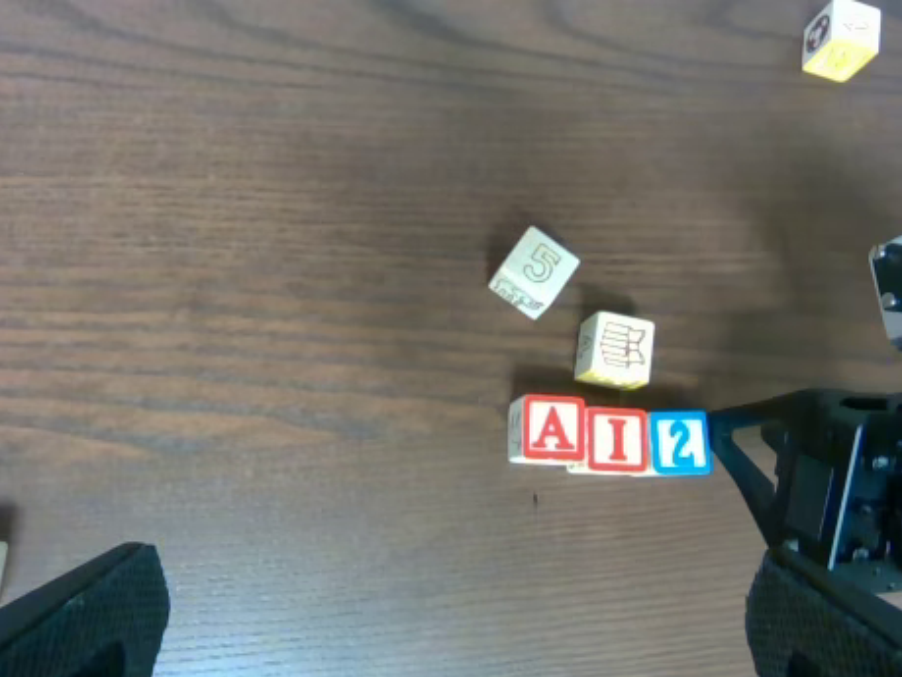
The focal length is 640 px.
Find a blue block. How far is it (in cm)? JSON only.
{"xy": [679, 424], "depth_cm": 30.1}
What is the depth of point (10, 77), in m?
0.32
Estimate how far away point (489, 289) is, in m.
0.33
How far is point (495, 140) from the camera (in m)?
0.35
